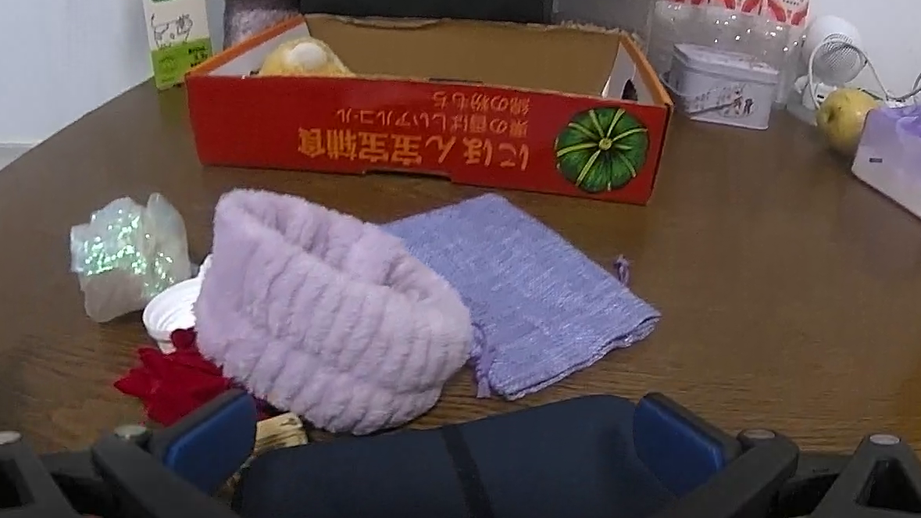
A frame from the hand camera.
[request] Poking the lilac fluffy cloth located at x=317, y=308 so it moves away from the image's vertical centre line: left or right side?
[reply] right
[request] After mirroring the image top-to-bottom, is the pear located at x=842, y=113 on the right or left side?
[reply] right
